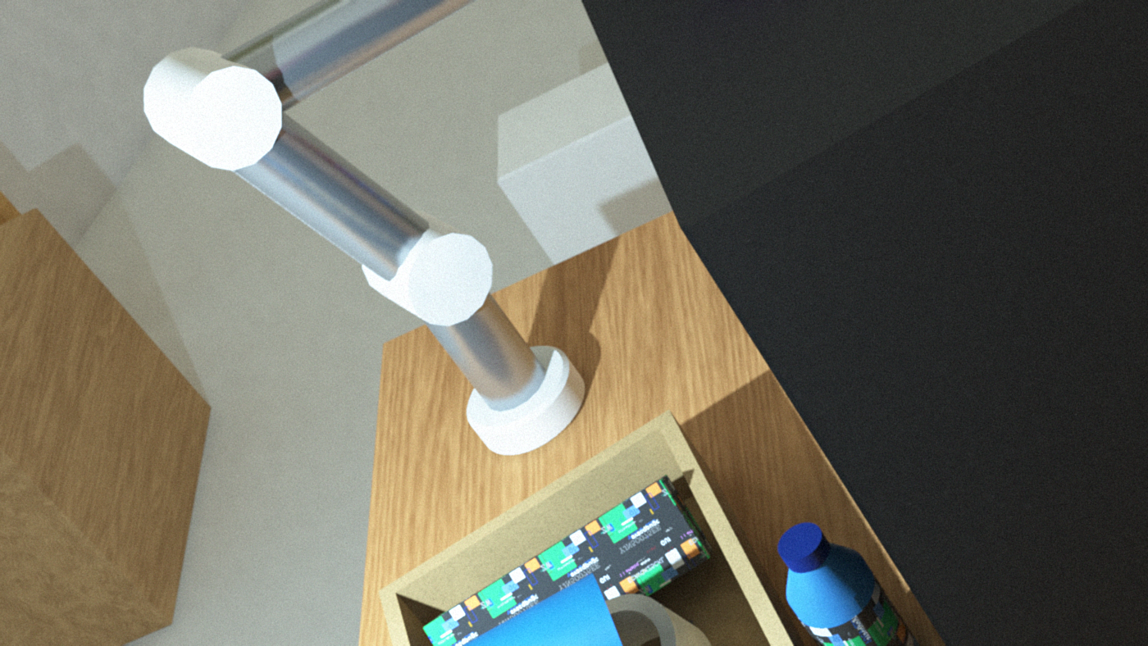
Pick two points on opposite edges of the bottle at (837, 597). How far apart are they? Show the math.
Actual span ≈ 5.4 cm
Edge pixels: (802, 622), (873, 574)
Span in pixels = √((873 − 802)² + (622 − 574)²) = 86 px
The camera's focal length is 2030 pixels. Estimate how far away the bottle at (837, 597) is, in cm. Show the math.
Depth = focal length × actual span / span in pixels = 2030 × 5.4 / 86 = 127.5 cm
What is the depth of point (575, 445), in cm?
166.9
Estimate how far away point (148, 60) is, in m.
4.295
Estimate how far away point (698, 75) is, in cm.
105.9
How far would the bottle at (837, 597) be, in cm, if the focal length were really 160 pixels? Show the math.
Depth = focal length × actual span / span in pixels = 160 × 5.4 / 86 = 10.0 cm
